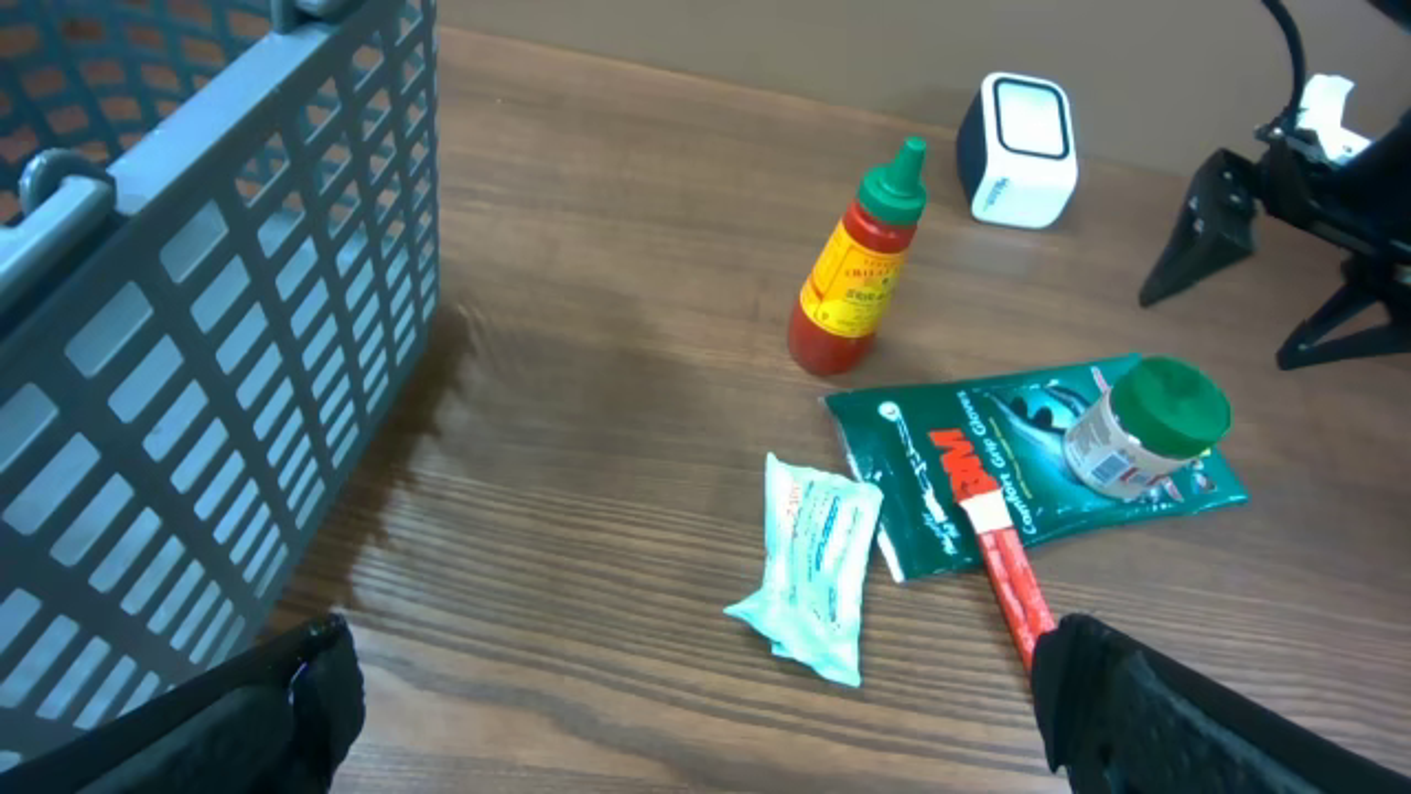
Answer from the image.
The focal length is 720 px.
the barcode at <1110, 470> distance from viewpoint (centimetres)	47.6
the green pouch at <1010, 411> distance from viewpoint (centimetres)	52.2
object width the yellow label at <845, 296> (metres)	0.054
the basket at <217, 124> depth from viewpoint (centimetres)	18.7
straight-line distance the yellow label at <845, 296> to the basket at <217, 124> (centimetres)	35.7
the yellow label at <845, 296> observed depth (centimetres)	46.9
